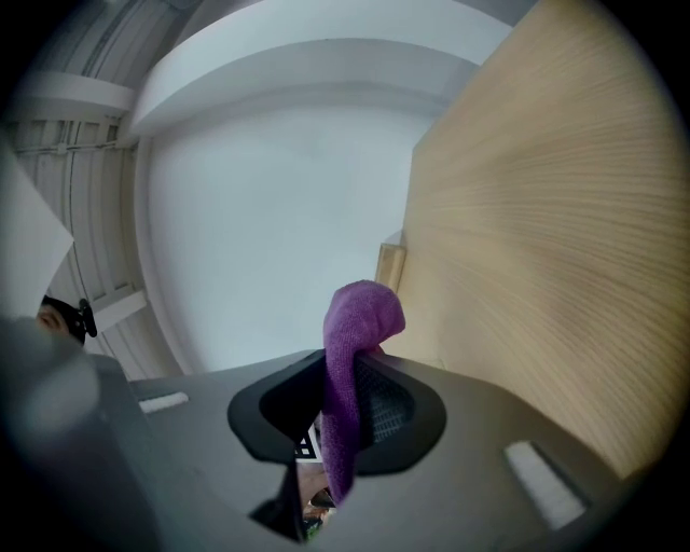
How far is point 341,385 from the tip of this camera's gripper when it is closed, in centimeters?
2.7

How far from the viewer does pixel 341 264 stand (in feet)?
2.408

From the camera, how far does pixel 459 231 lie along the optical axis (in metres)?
0.261

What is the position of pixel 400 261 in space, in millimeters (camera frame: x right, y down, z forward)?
(207, -35, 573)

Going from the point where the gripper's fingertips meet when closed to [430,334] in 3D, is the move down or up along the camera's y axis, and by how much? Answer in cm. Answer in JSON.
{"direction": "down", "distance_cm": 8.4}

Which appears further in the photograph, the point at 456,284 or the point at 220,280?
the point at 220,280

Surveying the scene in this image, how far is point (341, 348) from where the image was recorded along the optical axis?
9.1 cm

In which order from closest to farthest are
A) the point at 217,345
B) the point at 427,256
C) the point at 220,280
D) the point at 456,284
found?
the point at 456,284
the point at 427,256
the point at 220,280
the point at 217,345

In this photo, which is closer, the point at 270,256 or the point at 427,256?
the point at 427,256

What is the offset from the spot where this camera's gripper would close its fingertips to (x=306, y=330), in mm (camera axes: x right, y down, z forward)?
(-201, 284, 775)

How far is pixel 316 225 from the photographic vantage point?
68.7 cm

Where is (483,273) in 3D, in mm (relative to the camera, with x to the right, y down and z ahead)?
(202, 3, 192)

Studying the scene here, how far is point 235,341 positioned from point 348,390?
1.280 m

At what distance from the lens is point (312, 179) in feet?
2.046

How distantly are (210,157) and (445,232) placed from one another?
109.6cm

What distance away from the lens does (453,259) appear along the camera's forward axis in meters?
0.275

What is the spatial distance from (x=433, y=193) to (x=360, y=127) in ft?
1.442

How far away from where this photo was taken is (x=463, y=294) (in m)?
0.234

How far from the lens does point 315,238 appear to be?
70.7 centimetres

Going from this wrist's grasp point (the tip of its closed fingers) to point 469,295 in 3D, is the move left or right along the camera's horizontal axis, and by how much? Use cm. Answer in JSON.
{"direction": "right", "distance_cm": 20.5}

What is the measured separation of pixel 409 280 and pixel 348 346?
1.513 ft

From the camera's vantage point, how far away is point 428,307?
13.64 inches

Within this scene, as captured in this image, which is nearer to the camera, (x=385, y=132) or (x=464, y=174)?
(x=464, y=174)

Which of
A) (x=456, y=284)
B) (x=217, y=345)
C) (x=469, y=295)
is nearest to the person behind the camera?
(x=469, y=295)

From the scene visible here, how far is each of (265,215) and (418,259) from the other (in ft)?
2.185

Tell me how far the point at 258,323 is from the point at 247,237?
0.523 meters

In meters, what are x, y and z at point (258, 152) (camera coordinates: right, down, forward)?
(-0.389, -0.542, 0.597)
